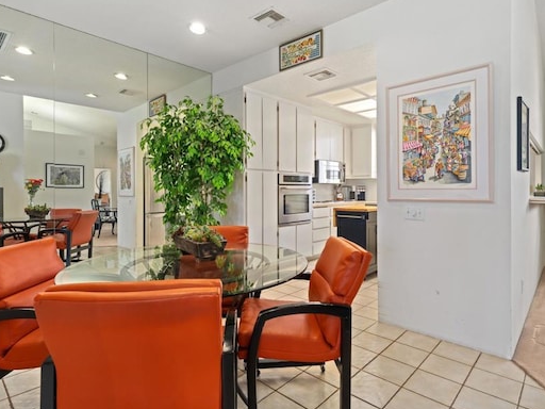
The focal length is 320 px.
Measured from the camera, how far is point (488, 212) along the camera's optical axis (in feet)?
7.24

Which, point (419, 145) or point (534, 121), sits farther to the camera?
point (534, 121)

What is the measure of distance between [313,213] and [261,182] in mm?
1337

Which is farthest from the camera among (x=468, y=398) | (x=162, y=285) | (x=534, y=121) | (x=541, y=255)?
(x=541, y=255)

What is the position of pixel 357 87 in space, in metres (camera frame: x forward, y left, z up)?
(3.95, -1.08, 1.48)

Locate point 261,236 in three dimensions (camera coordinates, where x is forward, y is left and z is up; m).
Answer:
(4.23, 0.14, -0.43)

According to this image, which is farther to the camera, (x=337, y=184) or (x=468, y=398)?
(x=337, y=184)

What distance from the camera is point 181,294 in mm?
850

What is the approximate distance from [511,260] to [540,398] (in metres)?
0.81

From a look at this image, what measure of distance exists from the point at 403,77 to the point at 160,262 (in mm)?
2375

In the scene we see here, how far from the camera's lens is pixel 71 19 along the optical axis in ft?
9.82

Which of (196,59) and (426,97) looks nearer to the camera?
(426,97)

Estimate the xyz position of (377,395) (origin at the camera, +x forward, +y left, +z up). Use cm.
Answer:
(181, -60, -109)

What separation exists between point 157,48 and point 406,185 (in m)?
3.09

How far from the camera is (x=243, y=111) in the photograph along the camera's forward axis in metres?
3.97

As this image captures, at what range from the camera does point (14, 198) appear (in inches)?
123

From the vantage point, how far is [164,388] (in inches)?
36.7

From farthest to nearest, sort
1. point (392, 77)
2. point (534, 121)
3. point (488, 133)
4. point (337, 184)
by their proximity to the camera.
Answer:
point (337, 184) → point (534, 121) → point (392, 77) → point (488, 133)

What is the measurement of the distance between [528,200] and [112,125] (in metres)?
4.37

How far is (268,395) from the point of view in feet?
6.02

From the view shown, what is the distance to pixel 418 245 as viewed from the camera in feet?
8.44

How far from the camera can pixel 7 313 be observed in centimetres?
131

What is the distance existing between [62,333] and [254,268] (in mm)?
1101
